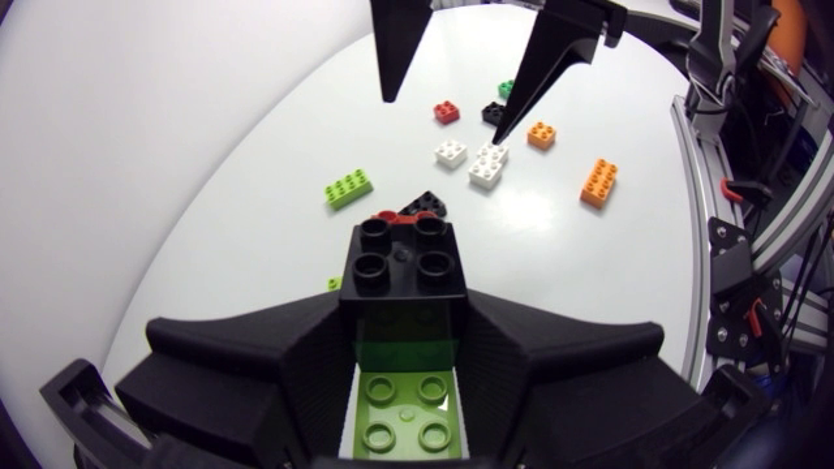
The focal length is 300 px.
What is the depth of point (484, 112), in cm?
41.9
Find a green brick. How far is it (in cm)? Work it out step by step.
Location: (352, 186)
Opposite edges: (327, 201), (366, 178)
Size in the image = sqrt((366 - 327)^2 + (201 - 178)^2) = 45 px
Physical size ≈ 6.2 cm
Distance from the camera = focal length * physical size / size in the image = 300 * 6.2 / 45 = 41.3 cm
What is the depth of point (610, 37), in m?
0.097
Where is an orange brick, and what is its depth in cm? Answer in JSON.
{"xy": [597, 186], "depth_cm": 29.3}
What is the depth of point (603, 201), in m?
0.284
